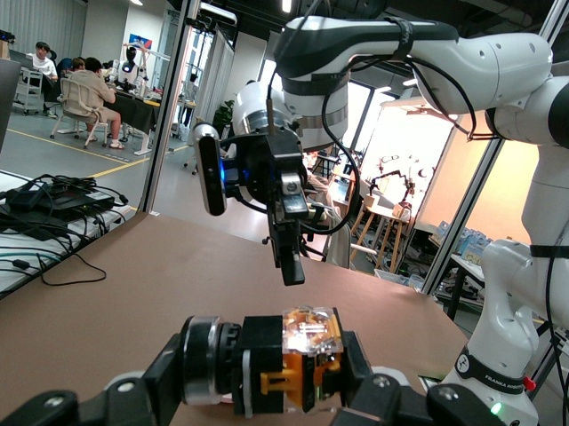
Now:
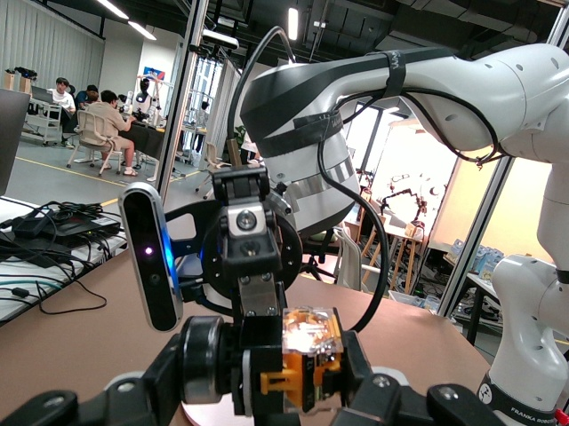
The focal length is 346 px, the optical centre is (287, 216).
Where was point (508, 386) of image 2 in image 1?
[484, 356]
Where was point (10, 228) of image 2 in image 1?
[4, 200]
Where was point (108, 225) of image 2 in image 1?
[103, 200]
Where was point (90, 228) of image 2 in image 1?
[84, 202]
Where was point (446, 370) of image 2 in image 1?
[428, 343]
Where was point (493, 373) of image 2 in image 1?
[471, 345]
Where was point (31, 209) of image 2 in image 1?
[25, 181]
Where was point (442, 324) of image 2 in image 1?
[425, 301]
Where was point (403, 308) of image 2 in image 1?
[389, 286]
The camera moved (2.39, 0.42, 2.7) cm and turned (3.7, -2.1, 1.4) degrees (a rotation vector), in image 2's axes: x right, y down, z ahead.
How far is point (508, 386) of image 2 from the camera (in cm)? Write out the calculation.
Same point in image 1: (484, 356)
Lens distortion: small
Corrected for the turn = (484, 356) rotated by (-3.7, 2.1, -1.4) degrees = (511, 381)
Parallax in y = 381 - 386 = -5 px, too small to triangulate
Estimated depth ≈ 68.0 cm
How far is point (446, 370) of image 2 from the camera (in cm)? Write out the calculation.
Same point in image 1: (428, 343)
Lens distortion: small
Corrected for the turn = (428, 343) rotated by (-3.7, 2.1, -1.4) degrees = (450, 367)
Parallax in x = 450 - 446 = 4 px, too small to triangulate
Estimated depth ≈ 101.5 cm
